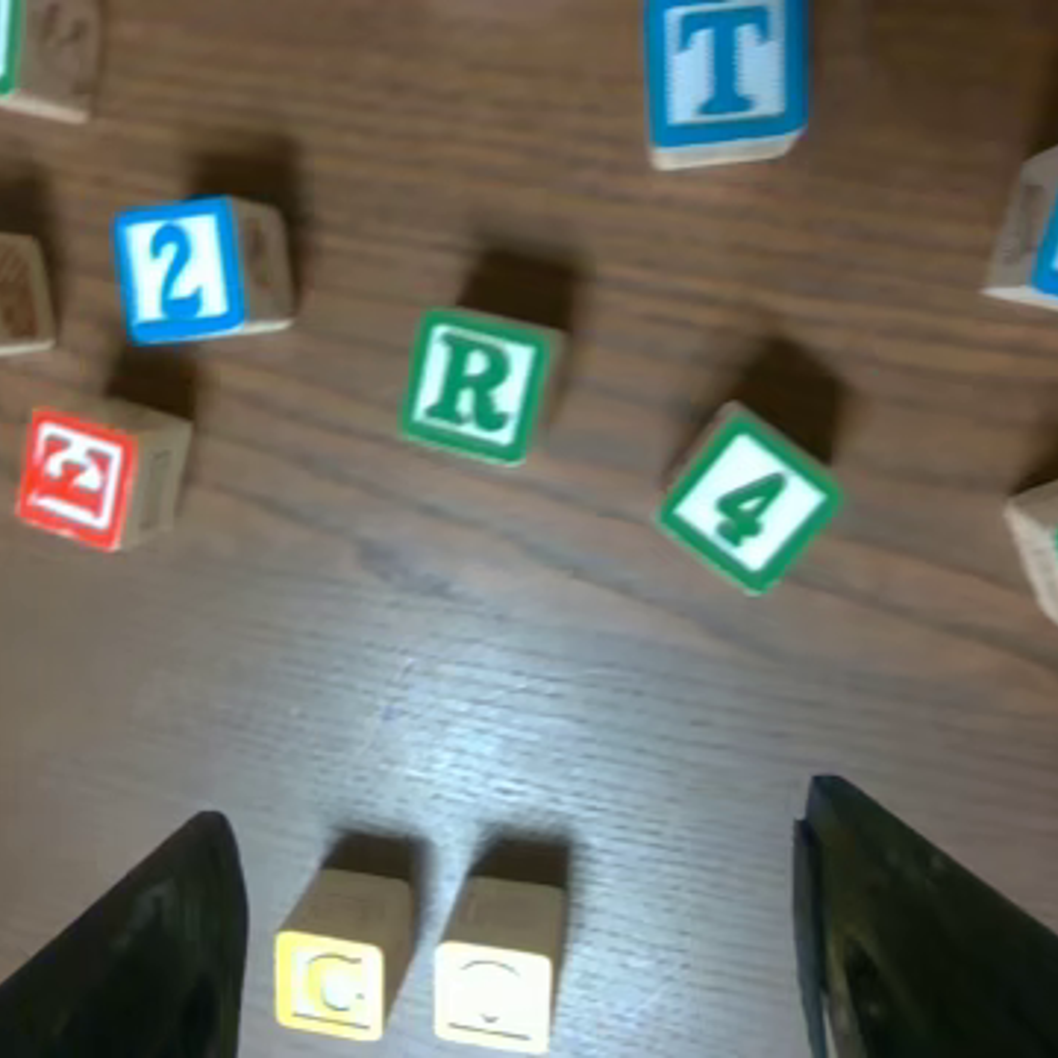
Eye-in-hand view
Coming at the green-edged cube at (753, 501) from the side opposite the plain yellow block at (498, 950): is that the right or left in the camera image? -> right
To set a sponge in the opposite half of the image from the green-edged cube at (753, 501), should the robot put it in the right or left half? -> left
